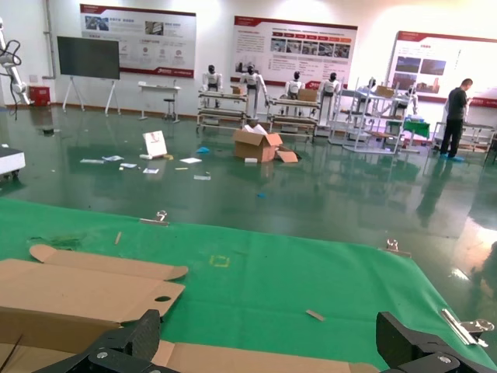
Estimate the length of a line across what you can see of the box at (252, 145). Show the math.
Real size ≈ 58.6 cm
Endpoints: (235, 144), (276, 148)
Size in pixels = √((276 - 235)² + (148 - 144)²) = 41 px
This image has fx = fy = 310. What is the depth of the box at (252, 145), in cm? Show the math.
Depth = focal length · real size / size in pixels = 310 · 58.6 / 41 = 443.1 cm
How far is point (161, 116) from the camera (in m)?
6.248
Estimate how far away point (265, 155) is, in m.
4.289
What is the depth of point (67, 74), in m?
6.036
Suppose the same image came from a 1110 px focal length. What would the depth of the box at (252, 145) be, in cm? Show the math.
Depth = focal length · real size / size in pixels = 1110 · 58.6 / 41 = 1586.5 cm
